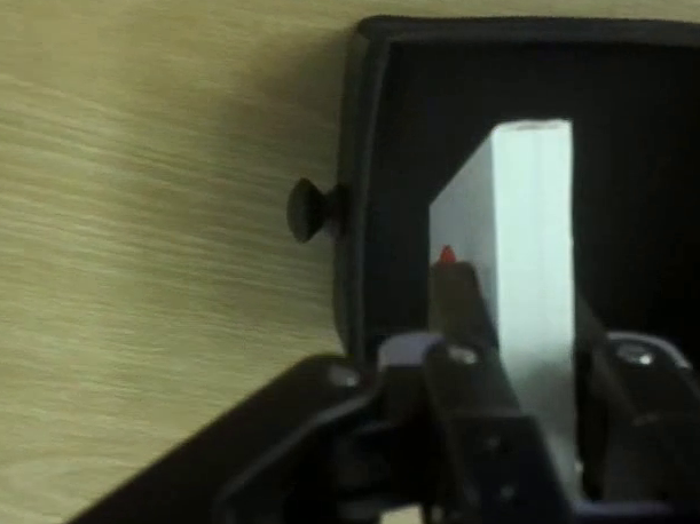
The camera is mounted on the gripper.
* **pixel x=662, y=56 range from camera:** 33 centimetres
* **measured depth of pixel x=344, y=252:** 31 centimetres
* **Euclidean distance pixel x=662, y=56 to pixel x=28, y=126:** 25 centimetres
